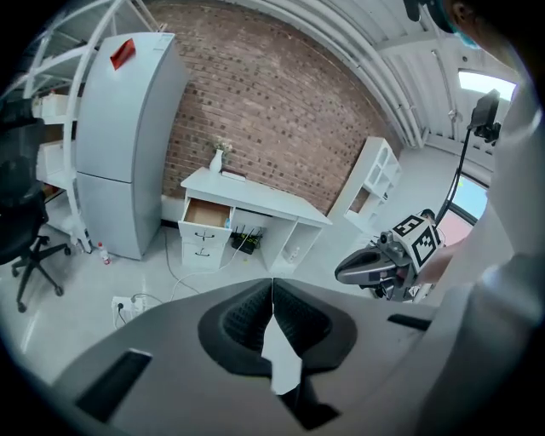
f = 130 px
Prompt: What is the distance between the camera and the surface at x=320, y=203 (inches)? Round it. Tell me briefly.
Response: From where the picture was taken, the surface at x=320, y=203 is about 80 in away.

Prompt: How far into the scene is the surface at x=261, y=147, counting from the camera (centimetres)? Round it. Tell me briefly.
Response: The surface at x=261, y=147 has a depth from the camera of 128 cm.

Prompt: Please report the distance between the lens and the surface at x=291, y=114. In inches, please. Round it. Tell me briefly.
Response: The range from the camera to the surface at x=291, y=114 is 47 in.

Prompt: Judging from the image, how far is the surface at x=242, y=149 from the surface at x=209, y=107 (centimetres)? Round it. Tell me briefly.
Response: Measured in 3D, the distance from the surface at x=242, y=149 to the surface at x=209, y=107 is 52 cm.

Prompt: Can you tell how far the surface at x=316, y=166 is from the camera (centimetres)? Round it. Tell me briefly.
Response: Measured from the camera, the surface at x=316, y=166 is 163 cm away.

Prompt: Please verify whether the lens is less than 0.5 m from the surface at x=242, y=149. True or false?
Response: False

